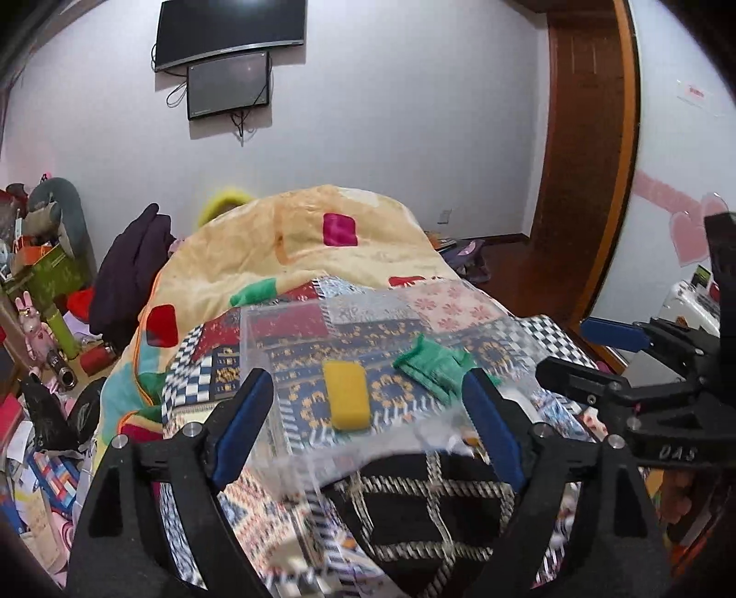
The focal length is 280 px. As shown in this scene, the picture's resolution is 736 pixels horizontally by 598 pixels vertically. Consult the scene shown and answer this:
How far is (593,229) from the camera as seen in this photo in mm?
1402

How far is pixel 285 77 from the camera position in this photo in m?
1.002

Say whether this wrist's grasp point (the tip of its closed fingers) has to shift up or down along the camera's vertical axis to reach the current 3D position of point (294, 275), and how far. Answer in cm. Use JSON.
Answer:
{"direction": "up", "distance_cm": 7.5}

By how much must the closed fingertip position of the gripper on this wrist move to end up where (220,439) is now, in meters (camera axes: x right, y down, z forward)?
(-0.044, 0.007, -0.063)

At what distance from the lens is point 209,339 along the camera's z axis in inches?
14.10

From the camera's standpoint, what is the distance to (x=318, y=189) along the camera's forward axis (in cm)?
70.9

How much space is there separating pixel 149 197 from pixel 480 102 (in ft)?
6.501

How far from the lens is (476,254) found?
4.743ft

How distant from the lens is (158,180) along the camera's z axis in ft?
3.371

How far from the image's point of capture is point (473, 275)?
58.98 inches

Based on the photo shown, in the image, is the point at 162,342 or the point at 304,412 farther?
the point at 162,342

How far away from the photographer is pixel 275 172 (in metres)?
1.264

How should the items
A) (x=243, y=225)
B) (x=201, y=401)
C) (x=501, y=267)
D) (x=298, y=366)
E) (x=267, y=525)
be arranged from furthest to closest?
(x=501, y=267) → (x=243, y=225) → (x=298, y=366) → (x=201, y=401) → (x=267, y=525)

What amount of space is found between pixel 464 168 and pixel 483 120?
1.206 feet

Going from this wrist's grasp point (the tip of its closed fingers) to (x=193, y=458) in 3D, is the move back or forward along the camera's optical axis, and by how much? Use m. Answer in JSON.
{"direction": "back", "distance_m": 0.074}

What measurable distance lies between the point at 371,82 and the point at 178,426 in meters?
1.555

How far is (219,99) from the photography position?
2.933ft

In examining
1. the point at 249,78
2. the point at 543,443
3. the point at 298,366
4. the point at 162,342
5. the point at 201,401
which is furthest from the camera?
the point at 249,78

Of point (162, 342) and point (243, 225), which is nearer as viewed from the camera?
point (162, 342)

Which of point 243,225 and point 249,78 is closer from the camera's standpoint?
point 243,225

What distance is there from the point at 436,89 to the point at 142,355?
5.720 feet

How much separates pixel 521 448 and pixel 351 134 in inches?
59.36

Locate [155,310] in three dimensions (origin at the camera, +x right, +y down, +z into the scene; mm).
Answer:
(-442, 28, 464)

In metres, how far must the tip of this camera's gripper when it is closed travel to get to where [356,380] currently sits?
0.115

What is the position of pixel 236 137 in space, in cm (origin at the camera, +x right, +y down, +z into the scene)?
(-63.2, -76.4, 109.1)

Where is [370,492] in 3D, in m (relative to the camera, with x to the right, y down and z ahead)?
(0.001, 0.109, 0.131)
